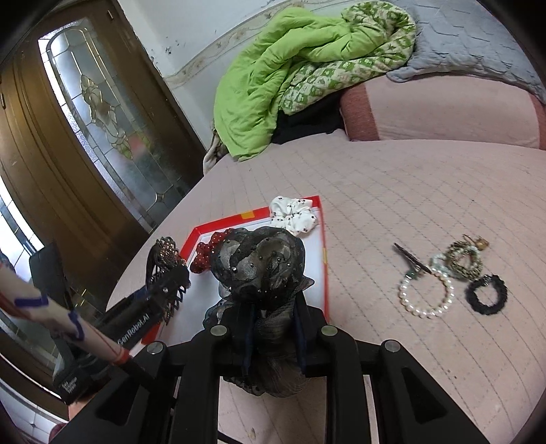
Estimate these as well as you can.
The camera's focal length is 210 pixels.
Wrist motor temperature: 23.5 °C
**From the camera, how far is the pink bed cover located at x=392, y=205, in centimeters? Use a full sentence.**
The pink bed cover located at x=392, y=205 appears at a camera distance of 29.2 cm.

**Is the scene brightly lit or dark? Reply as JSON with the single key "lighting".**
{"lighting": "bright"}

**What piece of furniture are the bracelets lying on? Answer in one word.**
Bed

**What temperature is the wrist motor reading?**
23.5 °C

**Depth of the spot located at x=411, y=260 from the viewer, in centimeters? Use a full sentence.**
The estimated depth of the spot located at x=411, y=260 from the camera is 20.9 cm.

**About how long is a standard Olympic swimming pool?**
50 metres

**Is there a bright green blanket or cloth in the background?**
Yes, there is.

